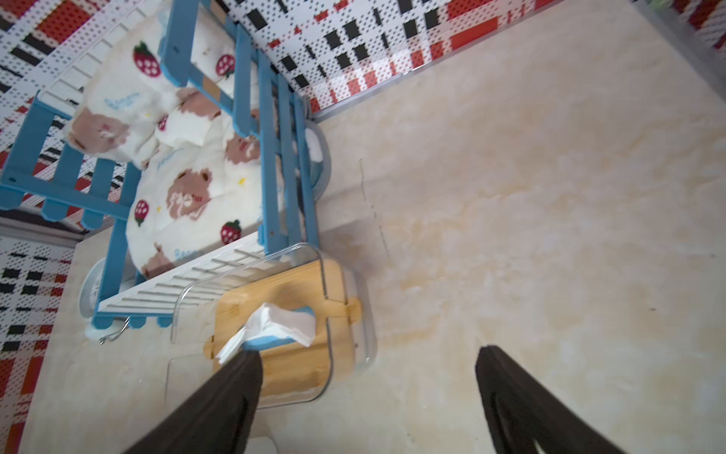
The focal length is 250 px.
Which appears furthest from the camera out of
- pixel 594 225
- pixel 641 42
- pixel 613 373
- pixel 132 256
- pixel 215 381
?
pixel 132 256

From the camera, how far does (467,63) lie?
1.167ft

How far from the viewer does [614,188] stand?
0.25 m

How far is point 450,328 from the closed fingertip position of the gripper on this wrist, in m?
0.20

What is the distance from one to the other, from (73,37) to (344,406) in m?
0.54

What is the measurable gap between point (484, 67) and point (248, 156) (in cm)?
33.0

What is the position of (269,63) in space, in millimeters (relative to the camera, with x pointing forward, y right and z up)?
(379, -143, 222)

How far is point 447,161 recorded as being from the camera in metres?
0.32

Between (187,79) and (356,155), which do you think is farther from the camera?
(356,155)

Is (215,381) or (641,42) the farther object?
(641,42)

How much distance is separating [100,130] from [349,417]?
1.578 ft

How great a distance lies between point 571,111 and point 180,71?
398 mm

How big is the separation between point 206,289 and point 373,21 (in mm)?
400

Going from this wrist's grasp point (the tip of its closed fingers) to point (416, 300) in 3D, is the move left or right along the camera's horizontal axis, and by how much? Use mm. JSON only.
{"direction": "right", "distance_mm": 57}

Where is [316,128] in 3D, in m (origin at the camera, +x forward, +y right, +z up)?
(0.419, -0.081, 0.145)

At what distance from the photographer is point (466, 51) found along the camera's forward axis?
36.5 centimetres

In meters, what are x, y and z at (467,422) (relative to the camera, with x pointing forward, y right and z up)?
(0.235, 0.095, -0.172)

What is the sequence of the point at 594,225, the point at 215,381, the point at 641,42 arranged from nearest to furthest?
the point at 215,381 < the point at 594,225 < the point at 641,42

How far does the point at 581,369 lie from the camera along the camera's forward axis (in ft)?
0.71

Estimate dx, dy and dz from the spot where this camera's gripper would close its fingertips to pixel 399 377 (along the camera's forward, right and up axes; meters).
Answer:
(0.172, 0.035, -0.101)

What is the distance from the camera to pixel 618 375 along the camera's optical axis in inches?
8.18

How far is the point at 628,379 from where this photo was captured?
20.5 centimetres

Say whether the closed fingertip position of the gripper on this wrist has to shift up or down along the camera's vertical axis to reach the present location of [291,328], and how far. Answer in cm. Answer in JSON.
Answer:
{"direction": "down", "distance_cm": 3.8}

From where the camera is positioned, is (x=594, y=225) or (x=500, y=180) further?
(x=500, y=180)

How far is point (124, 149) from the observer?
1.298 feet

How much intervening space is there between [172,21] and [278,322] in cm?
26.9

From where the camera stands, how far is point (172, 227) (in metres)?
0.36
